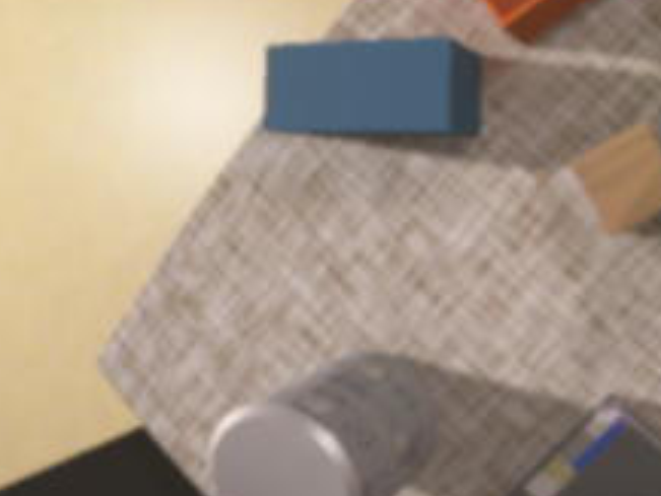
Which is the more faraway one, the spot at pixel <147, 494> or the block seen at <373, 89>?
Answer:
spot at pixel <147, 494>
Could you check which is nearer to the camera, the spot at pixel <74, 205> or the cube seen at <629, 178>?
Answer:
cube seen at <629, 178>
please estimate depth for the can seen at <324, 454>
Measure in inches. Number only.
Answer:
11.7
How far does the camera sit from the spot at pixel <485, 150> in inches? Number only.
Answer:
14.4
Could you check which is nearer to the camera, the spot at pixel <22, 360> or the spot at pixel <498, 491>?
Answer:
spot at pixel <498, 491>
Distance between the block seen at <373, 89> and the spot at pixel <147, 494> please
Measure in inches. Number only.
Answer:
18.1
